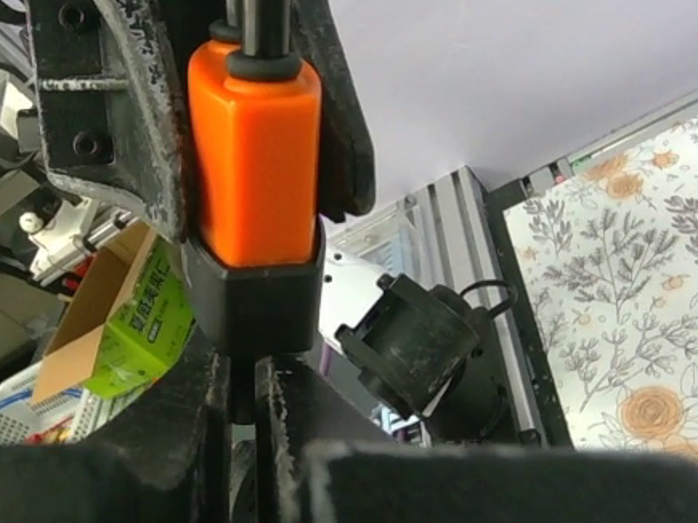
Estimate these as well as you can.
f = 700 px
* **point [45, 307] farther than point [198, 397] by:** 296.6 cm
* **depth at point [464, 371]:** 52.1 cm
* **depth at point [527, 372]:** 57.8 cm
* **point [413, 117] depth (from camera):** 75.2 cm
* **point [448, 206] depth from viewpoint:** 76.4 cm
* **Euclidean point [535, 315]–point [527, 372]:** 5.5 cm
* **point [535, 315] observed depth:** 60.8 cm
